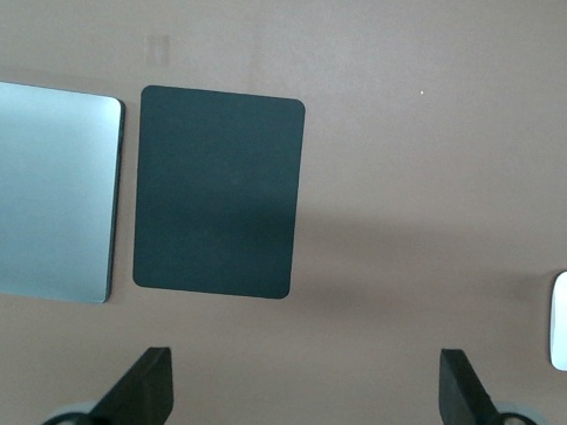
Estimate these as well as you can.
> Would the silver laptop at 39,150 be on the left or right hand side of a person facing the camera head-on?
Right.
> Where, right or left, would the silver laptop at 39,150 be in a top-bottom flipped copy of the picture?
Left.
